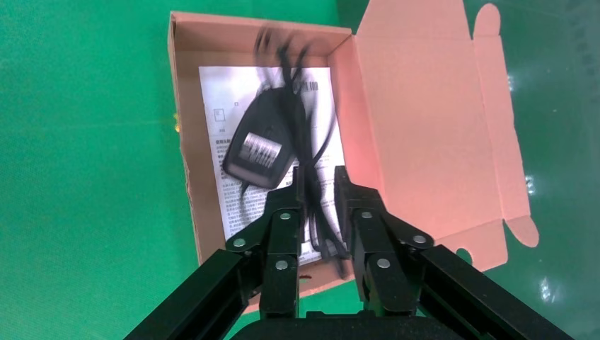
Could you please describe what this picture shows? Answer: The picture shows a black gripper over an open cardboard box that holds a printed sheet of paper, with a black adapter and its bundled cable at the box, all on a green surface.
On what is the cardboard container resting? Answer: The cardboard container is resting on a green surface.
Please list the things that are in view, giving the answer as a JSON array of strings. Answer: ["open cardboard box", "black power adapter with cable", "white printed paper", "black gripper", "green surface"]
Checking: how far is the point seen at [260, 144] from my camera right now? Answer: 280 millimetres
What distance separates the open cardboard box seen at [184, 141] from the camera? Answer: 271 millimetres
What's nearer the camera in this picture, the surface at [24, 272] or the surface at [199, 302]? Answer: the surface at [199, 302]
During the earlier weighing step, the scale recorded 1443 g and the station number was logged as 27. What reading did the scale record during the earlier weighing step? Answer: The scale recorded 1443 g during the earlier weighing step.
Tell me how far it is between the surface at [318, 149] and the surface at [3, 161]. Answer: 258 millimetres
